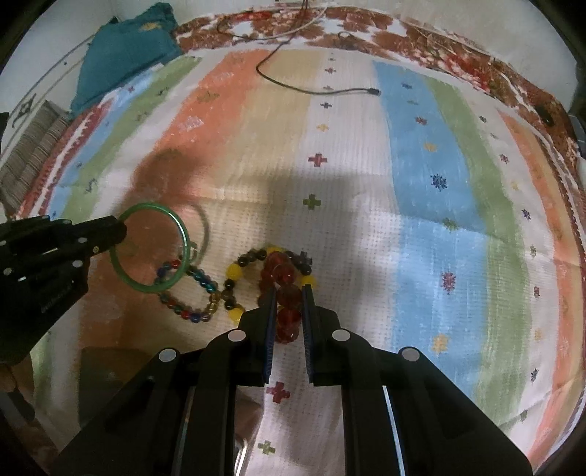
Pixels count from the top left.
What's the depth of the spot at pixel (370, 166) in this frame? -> 22.6 cm
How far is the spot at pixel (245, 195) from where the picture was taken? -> 21.9 cm
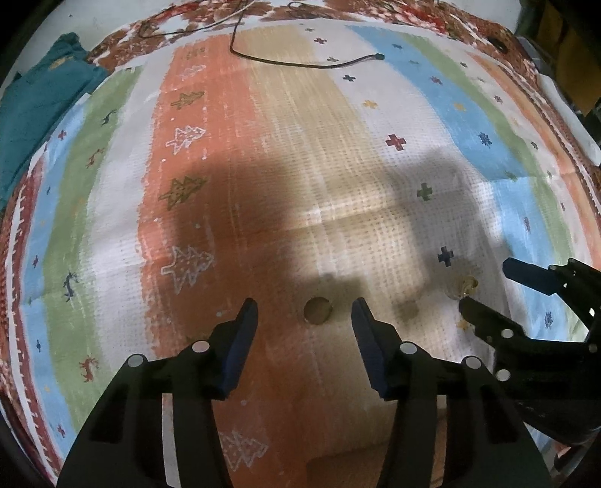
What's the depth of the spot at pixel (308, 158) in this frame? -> 17.9 cm
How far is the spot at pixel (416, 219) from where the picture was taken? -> 16.5 cm
